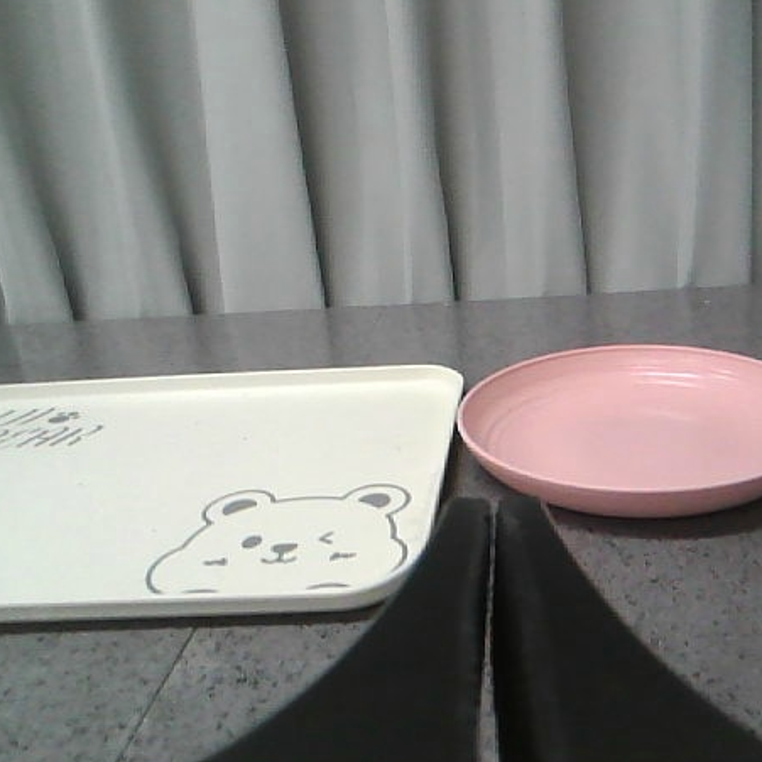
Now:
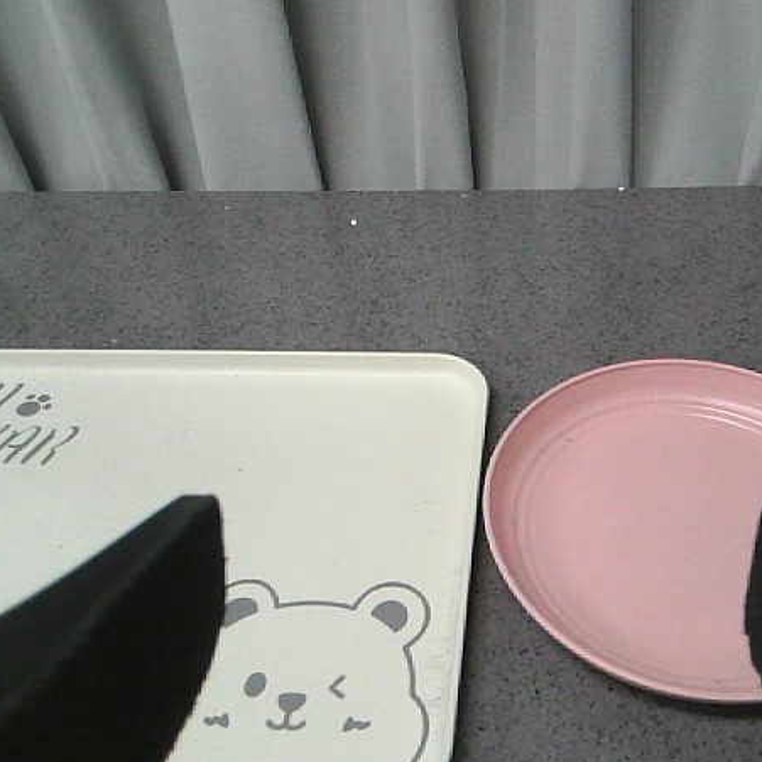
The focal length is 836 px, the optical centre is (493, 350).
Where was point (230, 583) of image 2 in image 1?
[233, 492]
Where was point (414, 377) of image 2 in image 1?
[400, 384]
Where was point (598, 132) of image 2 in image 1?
[556, 245]
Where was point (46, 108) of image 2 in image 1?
[96, 248]
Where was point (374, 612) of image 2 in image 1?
[360, 499]
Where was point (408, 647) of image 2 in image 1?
[390, 515]
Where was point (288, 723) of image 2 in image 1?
[280, 559]
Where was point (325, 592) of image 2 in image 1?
[316, 492]
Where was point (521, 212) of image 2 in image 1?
[494, 309]
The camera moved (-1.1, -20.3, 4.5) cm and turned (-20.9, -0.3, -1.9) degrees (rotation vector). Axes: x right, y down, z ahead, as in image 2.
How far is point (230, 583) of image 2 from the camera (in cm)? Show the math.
In image 1: (233, 492)
Lens distortion: small
With the camera's turn undone = (233, 492) rotated by (20.9, 0.3, 1.9) degrees = (237, 175)
Parallax in y = 175 − 583 = -408 px
Pixels from centre = 175 − 350 = -175 px
Depth = (focal length × move down − pixels from centre × move ahead) ÷ parallax = (836 × (-20.3) − (-175) × 4.5) ÷ (-408) = (-16970.8 − (-787.5)) ÷ (-408) = -16183.3 ÷ (-408) = 39.7 cm
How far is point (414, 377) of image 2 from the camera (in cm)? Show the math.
In image 1: (400, 384)
Lens distortion: small
With the camera's turn undone = (400, 384) rotated by (20.9, 0.3, 1.9) degrees = (404, 66)
Parallax in y = 66 − 377 = -311 px
Pixels from centre = 66 − 350 = -284 px
Depth = (focal length × move down − pixels from centre × move ahead) ÷ parallax = (836 × (-20.3) − (-284) × 4.5) ÷ (-311) = (-16970.8 − (-1278)) ÷ (-311) = -15692.8 ÷ (-311) = 50.5 cm
